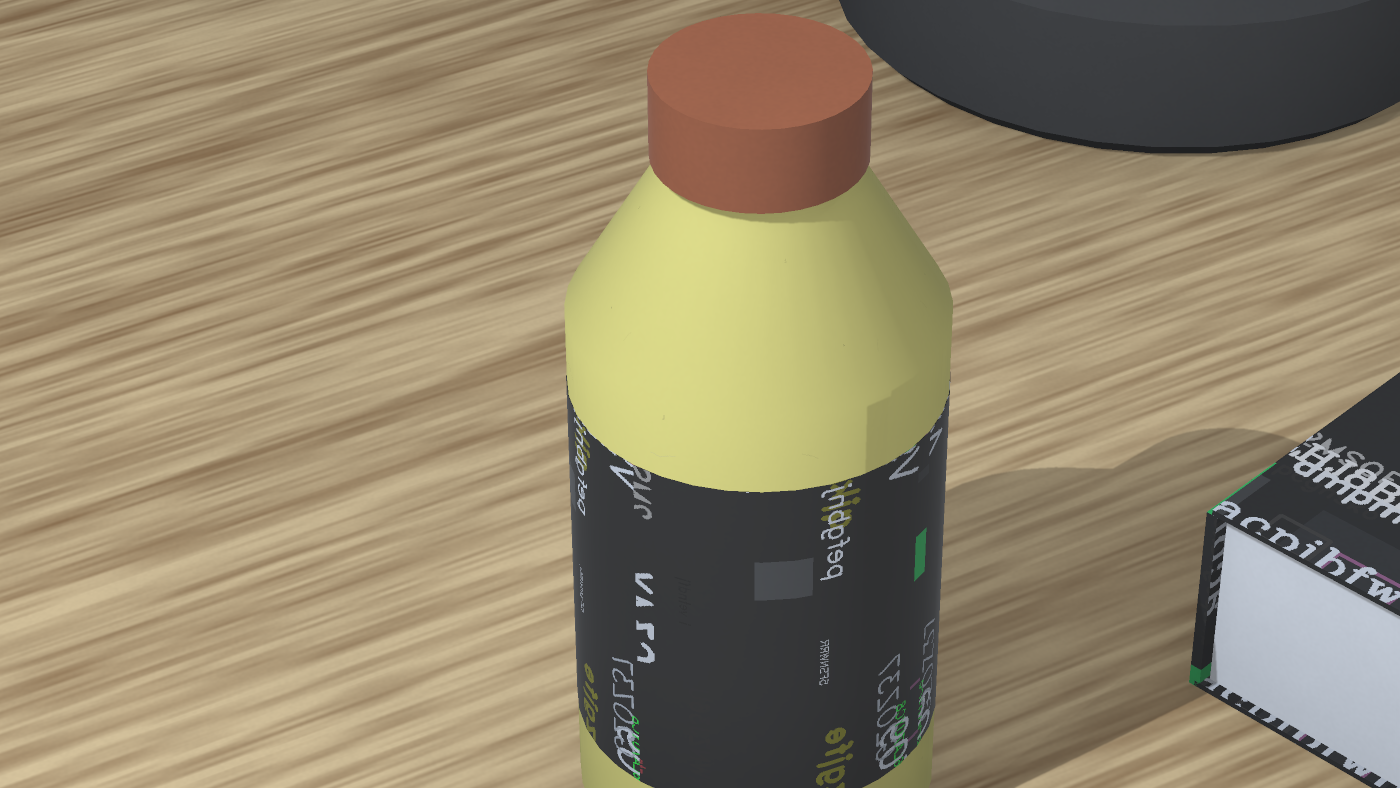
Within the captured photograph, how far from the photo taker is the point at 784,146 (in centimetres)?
44.4

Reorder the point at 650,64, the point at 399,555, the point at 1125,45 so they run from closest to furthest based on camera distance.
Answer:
the point at 650,64
the point at 399,555
the point at 1125,45

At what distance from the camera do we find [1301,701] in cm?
52.7

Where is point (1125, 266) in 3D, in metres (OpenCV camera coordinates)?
(0.079, -0.024, 0.636)

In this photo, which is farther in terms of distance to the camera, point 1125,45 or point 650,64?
point 1125,45

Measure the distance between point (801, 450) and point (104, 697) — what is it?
0.14 m

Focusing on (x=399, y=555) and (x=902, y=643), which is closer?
(x=902, y=643)

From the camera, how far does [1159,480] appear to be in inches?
22.97

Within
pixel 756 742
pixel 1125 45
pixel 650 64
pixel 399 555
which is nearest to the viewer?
pixel 650 64

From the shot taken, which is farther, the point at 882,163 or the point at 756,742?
the point at 882,163

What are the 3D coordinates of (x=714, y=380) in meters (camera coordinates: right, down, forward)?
(0.002, -0.002, 0.455)

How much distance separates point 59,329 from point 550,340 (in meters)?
0.09

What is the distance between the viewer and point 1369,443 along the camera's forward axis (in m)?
0.53

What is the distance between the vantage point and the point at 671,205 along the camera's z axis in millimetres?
457

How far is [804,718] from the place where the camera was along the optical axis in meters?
0.49

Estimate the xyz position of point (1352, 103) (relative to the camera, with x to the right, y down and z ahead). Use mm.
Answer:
(127, -57, 666)

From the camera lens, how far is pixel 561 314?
2.048 feet

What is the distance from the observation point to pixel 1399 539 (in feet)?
1.69

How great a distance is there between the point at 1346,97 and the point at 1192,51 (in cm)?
3.6

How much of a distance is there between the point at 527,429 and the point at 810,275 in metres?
0.15

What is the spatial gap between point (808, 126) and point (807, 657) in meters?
0.08

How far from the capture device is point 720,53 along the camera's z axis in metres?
0.46

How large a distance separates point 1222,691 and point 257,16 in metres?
0.28
